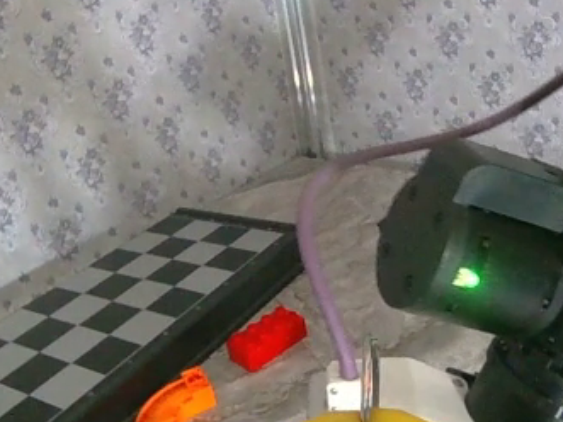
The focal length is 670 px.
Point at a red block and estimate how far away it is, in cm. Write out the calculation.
Position in the image: (269, 336)
Endpoints: (233, 361), (299, 315)
Size in the image = sqrt((299 - 233)^2 + (361 - 315)^2) = 80 px
True size ≈ 6.8 cm
Distance from the camera = focal length * true size / size in the image = 670 * 6.8 / 80 = 57.0 cm
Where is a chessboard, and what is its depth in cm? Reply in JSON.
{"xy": [12, 412], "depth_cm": 47.5}
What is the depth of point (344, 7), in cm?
95.6
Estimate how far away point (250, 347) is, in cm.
55.1
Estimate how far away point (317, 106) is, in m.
1.043
